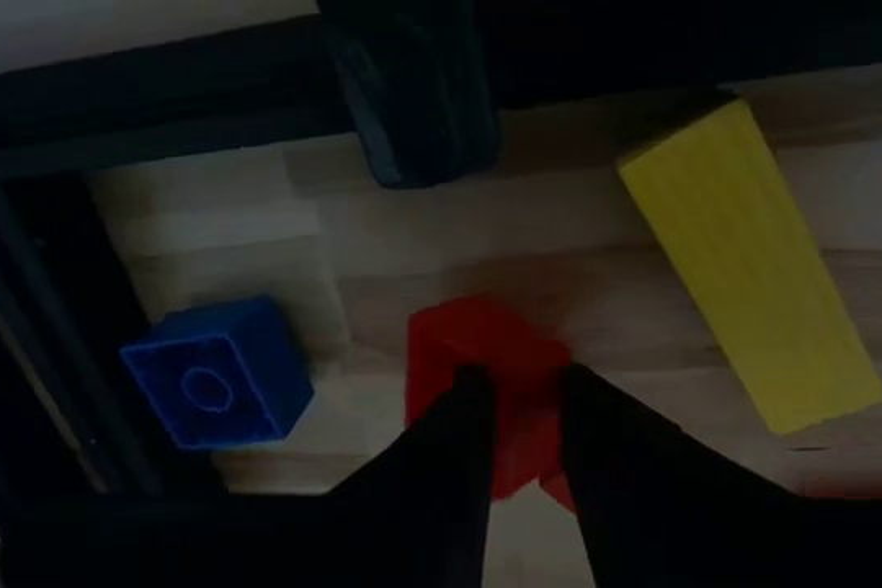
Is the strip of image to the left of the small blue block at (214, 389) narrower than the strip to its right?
yes

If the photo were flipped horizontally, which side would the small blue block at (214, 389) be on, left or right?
right

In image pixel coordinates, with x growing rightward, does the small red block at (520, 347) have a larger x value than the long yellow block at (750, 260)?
no

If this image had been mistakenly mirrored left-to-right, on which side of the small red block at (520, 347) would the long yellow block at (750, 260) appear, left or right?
left

